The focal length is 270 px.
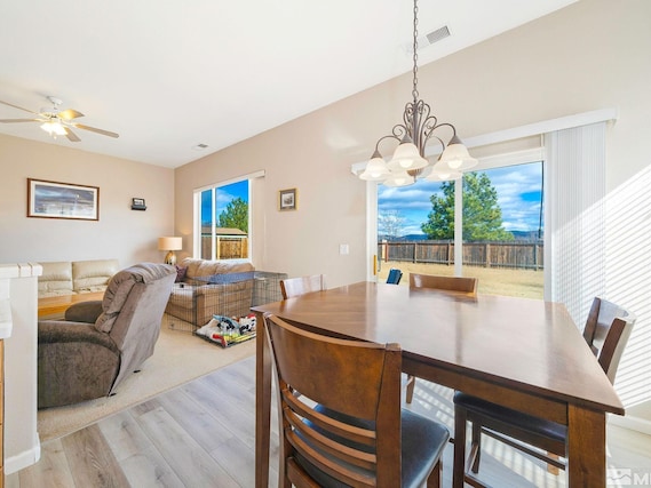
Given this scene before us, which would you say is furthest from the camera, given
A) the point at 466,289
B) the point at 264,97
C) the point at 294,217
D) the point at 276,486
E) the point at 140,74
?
the point at 294,217

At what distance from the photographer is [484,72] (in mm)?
2405

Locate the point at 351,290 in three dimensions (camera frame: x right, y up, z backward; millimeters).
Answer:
(163, -309, -1821)

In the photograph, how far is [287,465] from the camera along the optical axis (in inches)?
35.0

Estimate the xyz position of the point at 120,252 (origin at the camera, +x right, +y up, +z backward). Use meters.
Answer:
(-4.05, -0.16, -5.15)

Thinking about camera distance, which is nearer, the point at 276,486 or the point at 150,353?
the point at 276,486

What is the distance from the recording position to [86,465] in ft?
4.53

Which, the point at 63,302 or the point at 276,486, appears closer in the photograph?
the point at 276,486

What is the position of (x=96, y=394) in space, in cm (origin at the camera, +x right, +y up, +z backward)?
(-168, -110, -190)

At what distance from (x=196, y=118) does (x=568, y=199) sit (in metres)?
4.05

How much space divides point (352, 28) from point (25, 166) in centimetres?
540

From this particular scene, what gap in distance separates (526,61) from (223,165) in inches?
170

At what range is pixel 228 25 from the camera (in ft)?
6.81

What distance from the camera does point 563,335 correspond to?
3.36ft

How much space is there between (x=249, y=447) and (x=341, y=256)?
210 cm

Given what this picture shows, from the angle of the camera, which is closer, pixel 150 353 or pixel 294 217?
pixel 150 353

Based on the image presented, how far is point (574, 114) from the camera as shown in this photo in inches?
79.6

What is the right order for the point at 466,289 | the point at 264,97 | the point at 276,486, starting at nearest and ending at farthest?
the point at 276,486
the point at 466,289
the point at 264,97

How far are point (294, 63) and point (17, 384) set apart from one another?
9.98 feet

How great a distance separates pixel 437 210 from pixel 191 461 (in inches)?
106

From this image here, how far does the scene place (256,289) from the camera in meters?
4.24

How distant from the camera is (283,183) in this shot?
12.7 feet

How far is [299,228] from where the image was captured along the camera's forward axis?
12.2 feet
